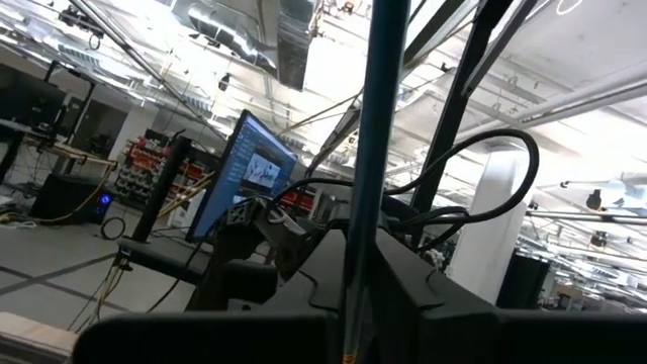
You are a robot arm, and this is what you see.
What's the depth to the spot at pixel 285,263? Answer in a sentence.
In camera coordinates, the spot at pixel 285,263 has a depth of 0.36 meters.

If you measured straight from the spot at pixel 285,263 to the spot at pixel 564,159 with a ruler, what would you get? Answer in a sentence.
The vector from the spot at pixel 285,263 to the spot at pixel 564,159 has a length of 4.87 meters.

What's the 3D distance the spot at pixel 369,166 to the spot at pixel 567,15? Answer in a sentence.
Measured in 3D, the distance from the spot at pixel 369,166 to the spot at pixel 567,15 is 3.19 meters.

Need depth of the spot at pixel 567,15 from the camera. Tell me briefly.
The spot at pixel 567,15 sits 2.41 meters from the camera.

Depth-wise, the spot at pixel 166,77 or the spot at pixel 369,166: which comes first? Answer in a sentence.
Of the spot at pixel 166,77 and the spot at pixel 369,166, the shallower in depth is the spot at pixel 369,166.

Distance of the spot at pixel 564,159 from the lens? Tell me briefly.
The depth of the spot at pixel 564,159 is 4.12 meters.

Can you tell if the spot at pixel 595,35 is more than 0.99 meters away from the camera? Write 1 for yes and 0 for no.
1

Work out how far the spot at pixel 606,82 is from the camera's viewpoint. Answer in a sentence.
Looking through the camera, the spot at pixel 606,82 is about 2.65 meters away.

